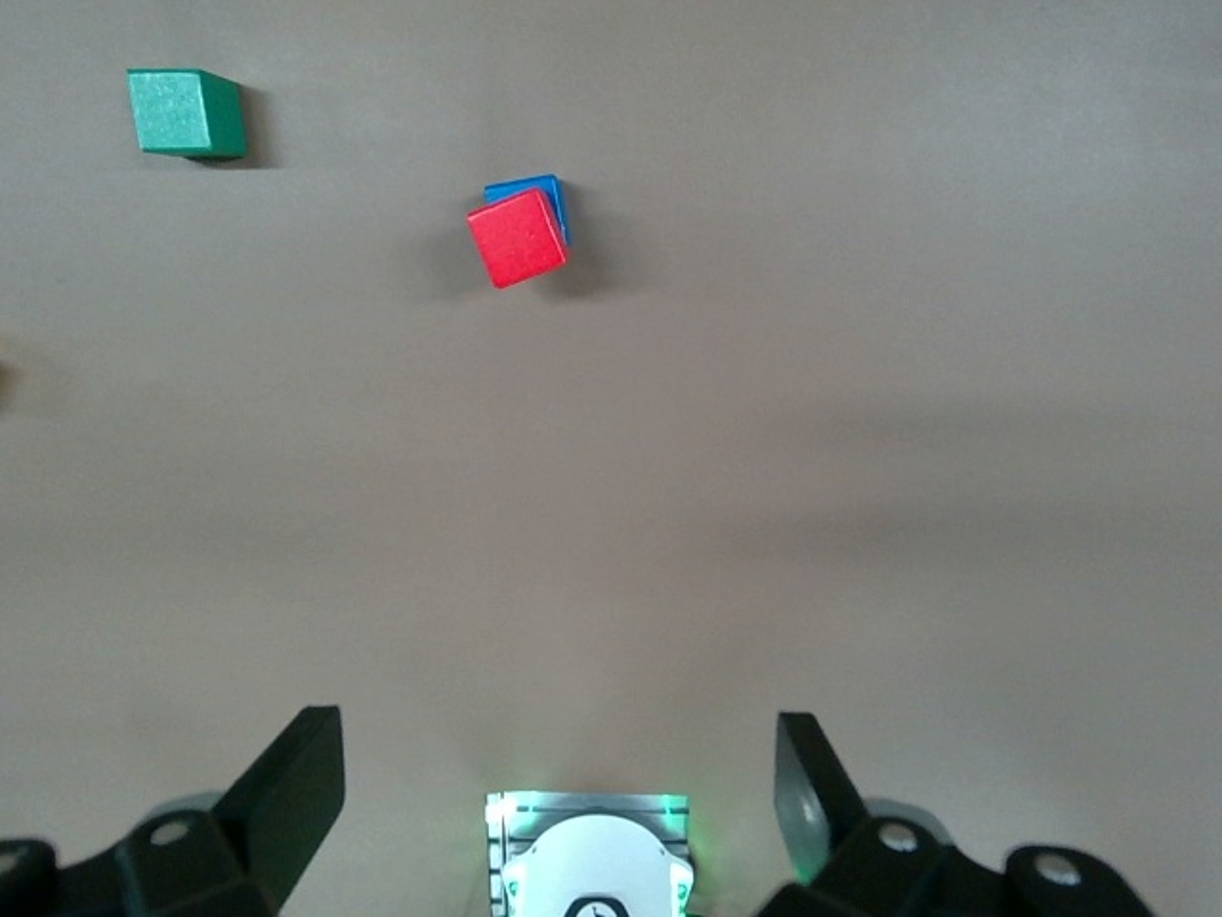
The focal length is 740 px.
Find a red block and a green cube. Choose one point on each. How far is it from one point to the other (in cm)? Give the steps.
Red block: pixel (516, 230), depth ~ 46.0 cm
Green cube: pixel (188, 109), depth ~ 47.8 cm
Difference in the image plane ~ 23.4 cm
Depth difference = 47.8 - 46.0 = 1.8 cm
Total distance = sqrt(difference in the image plane**2 + depth difference**2) = sqrt(23.4**2 + 1.8**2) = 23.5 cm
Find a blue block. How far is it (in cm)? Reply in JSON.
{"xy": [493, 191], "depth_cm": 50.3}
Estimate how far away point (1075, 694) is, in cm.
67.3
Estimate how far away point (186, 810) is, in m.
0.11
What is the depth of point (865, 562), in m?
0.63
